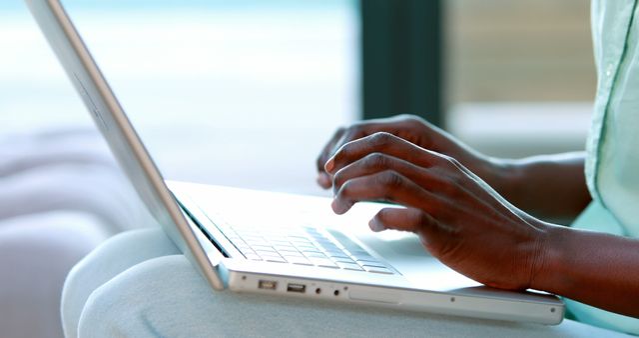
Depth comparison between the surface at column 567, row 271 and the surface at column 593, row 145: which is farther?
surface at column 593, row 145
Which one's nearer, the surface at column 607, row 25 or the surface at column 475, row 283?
surface at column 475, row 283
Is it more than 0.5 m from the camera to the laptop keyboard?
yes
